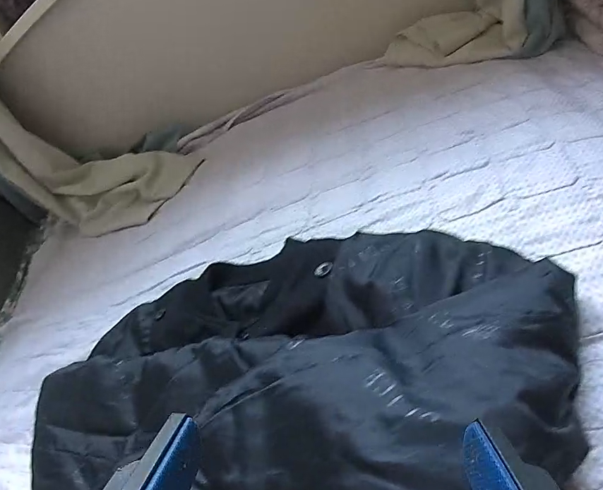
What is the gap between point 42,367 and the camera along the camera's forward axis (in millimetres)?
624

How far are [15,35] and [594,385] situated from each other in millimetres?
1242

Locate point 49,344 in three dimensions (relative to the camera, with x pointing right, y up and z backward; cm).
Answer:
(-45.5, -16.0, -66.8)

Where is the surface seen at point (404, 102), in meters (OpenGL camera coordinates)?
(0.156, 0.226, -0.638)

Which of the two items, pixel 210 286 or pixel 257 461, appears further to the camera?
pixel 210 286

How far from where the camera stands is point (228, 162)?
78.5 centimetres

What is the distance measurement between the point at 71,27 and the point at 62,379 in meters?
0.820

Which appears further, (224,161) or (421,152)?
(224,161)

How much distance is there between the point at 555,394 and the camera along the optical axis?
0.169m

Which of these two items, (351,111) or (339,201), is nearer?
(339,201)

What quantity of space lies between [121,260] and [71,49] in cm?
55.9

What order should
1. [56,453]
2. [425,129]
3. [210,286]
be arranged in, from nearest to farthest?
[56,453] → [210,286] → [425,129]

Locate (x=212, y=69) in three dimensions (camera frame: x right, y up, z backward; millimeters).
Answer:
(-197, 389, -887)

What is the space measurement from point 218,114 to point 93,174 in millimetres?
338

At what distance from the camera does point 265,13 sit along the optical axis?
2.632ft

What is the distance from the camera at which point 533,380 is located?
172 mm

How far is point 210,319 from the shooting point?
1.420ft

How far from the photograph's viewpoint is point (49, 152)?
0.952 metres

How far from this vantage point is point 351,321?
1.084ft

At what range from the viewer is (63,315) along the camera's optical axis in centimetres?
71.3

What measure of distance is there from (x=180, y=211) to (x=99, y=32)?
0.509m

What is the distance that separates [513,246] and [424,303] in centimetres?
10.5

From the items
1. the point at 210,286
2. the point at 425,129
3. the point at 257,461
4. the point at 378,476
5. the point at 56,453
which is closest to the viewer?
the point at 378,476
